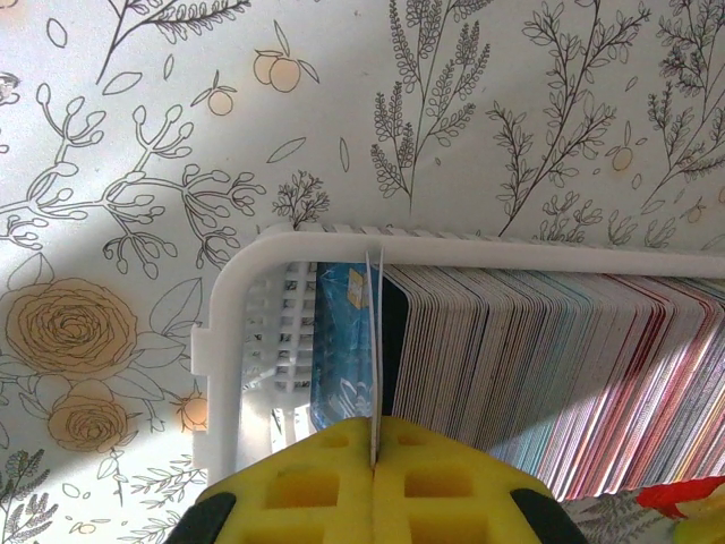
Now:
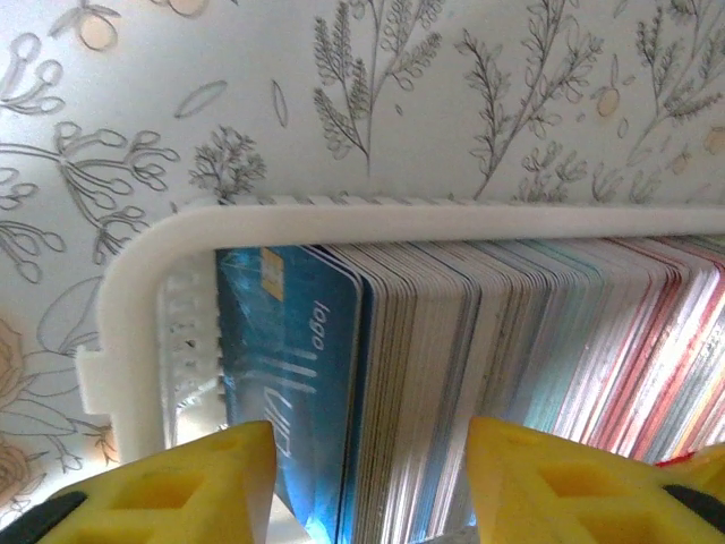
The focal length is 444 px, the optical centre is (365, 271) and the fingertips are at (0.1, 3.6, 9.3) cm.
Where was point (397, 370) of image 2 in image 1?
[421, 364]
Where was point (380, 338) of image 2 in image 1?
[410, 339]
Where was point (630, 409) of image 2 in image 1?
[626, 426]
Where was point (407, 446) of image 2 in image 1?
[428, 425]
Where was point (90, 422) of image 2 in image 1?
[175, 393]
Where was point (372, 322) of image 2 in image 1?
[406, 326]
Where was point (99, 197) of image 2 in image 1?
[206, 218]
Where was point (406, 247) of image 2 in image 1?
[434, 271]
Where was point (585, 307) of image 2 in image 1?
[576, 329]
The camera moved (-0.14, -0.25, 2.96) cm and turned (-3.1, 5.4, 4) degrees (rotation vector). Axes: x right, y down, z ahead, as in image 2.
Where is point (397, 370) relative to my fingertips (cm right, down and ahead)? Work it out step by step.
In image 1: (421, 364)
Lens distortion: small
Without the rotation = (421, 364) rotated by (3.1, -5.4, -4) degrees = (384, 336)
Shift in y = 336 - 370 = -34 px
Pixels from centre = 336 - 271 = 65 px
Depth = (focal length * move down - pixels from centre * move ahead) / shift = (444 * (-0.25) - 65 * 2.96) / (-34) = (-111 - 192.4) / (-34) = -303.4 / (-34) = 8.9 cm
Right of the camera = (x - centre x) * depth / focal length = (397 - 365) * 8.9 / 444 = 0.6 cm
Down from the camera = (y - centre y) * depth / focal length = (370 - 271) * 8.9 / 444 = 2.0 cm
From the fingertips = (right, down, depth) - fingertips = (0.6, 2.0, 8.9) - (0.1, 3.6, 9.3) = (0.5, -1.6, -0.4) cm
Is that point where the fingertips would close? maybe
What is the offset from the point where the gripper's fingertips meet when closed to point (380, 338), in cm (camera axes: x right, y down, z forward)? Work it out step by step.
In image 1: (410, 339)
Lens distortion: small
Without the rotation = (410, 339) rotated by (3.1, -5.4, -4) degrees = (372, 312)
Shift in y = 312 - 338 = -26 px
Pixels from centre = 312 - 271 = 41 px
Depth = (focal length * move down - pixels from centre * move ahead) / shift = (444 * (-0.25) - 41 * 2.96) / (-26) = (-111 - 121.36) / (-26) = -232.36 / (-26) = 8.9 cm
Right of the camera = (x - centre x) * depth / focal length = (380 - 365) * 8.9 / 444 = 0.3 cm
Down from the camera = (y - centre y) * depth / focal length = (338 - 271) * 8.9 / 444 = 1.3 cm
From the fingertips = (right, down, depth) - fingertips = (0.3, 1.3, 8.9) - (0.1, 3.6, 9.3) = (0.2, -2.3, -0.4) cm
Is that point where the fingertips would close? no
